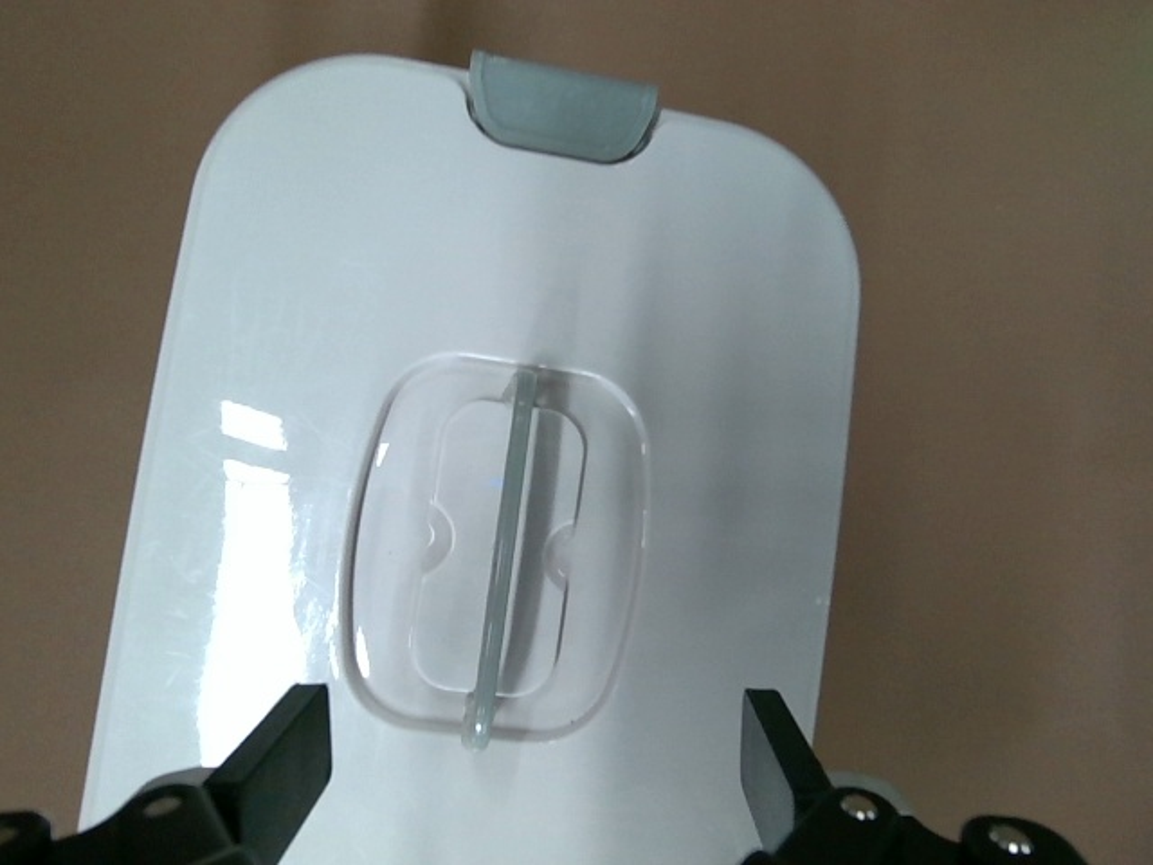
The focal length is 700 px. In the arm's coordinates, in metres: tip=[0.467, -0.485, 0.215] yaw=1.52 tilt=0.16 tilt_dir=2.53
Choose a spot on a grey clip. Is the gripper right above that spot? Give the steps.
Grey clip: pixel (530, 107)
Going straight down, the gripper lands at: (533, 633)
Offset right in the picture ≈ 0.002 m
Offset up in the picture ≈ 0.181 m
Picture right, in the arm's axes = (cos(yaw), sin(yaw)) = (cos(1.52), sin(1.52)) = (0.051, 0.999)
Picture up, in the arm's axes = (-sin(yaw), cos(yaw)) = (-0.999, 0.051)
Move = offset right · picture right + offset up · picture up = 0.002 · (0.051, 0.999) + 0.181 · (-0.999, 0.051) = (-0.181, 0.011) m
New position = tip + move = (0.467, -0.485) + (-0.181, 0.011) = (0.286, -0.474) m
Distance to move = √((-0.181)² + 0.011²) = 0.181 m
Lined up (within 0.02 m)? 0.181 ≥ 0.02, so no
